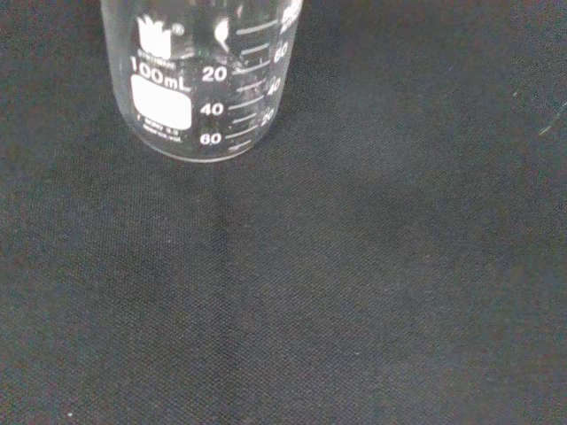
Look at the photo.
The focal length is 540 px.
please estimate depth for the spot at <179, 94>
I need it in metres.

0.137 metres.

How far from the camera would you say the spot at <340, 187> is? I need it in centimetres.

17.0 centimetres.

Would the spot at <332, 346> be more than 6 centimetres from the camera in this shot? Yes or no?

Yes.

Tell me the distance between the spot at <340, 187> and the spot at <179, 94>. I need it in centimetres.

5.9 centimetres.

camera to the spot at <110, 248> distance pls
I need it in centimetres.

14.5 centimetres.

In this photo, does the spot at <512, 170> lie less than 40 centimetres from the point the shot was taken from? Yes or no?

Yes.

